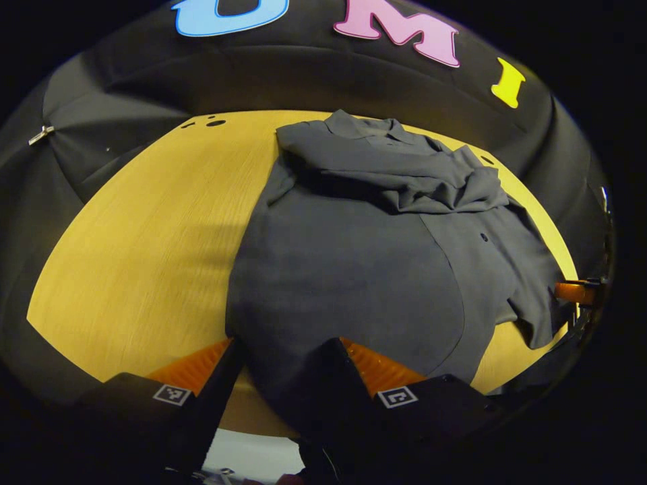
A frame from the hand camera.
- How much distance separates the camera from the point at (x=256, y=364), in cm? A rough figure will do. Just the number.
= 12
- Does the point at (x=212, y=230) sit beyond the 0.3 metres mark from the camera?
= no
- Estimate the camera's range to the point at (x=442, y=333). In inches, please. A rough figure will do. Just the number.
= 6
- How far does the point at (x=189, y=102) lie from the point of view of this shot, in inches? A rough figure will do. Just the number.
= 17
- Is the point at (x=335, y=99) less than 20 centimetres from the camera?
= no
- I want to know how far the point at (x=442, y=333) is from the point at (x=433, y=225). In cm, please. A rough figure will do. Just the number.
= 14
